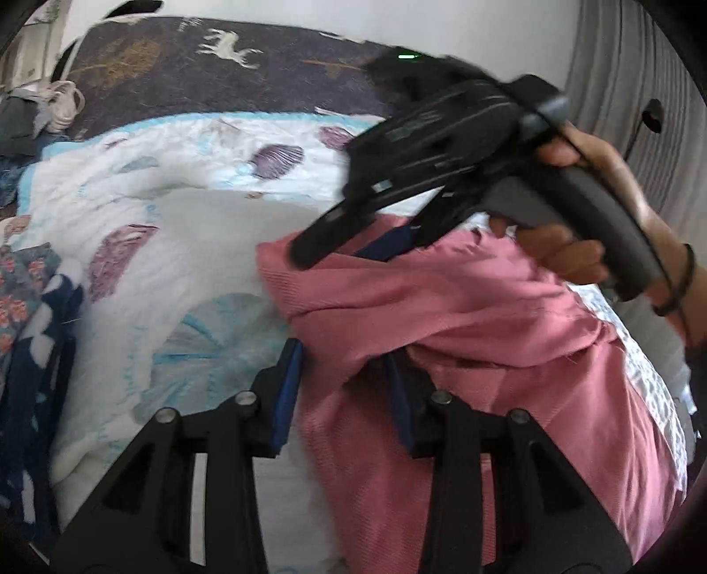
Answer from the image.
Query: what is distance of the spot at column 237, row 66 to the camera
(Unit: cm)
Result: 57.6 cm
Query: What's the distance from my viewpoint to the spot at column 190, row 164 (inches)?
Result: 16.1 in
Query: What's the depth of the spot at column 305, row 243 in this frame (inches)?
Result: 5.0 in
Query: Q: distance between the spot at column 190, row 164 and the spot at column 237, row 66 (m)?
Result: 0.458 m
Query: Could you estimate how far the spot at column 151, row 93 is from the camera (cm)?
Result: 48.8 cm
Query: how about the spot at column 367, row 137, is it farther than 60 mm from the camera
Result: yes
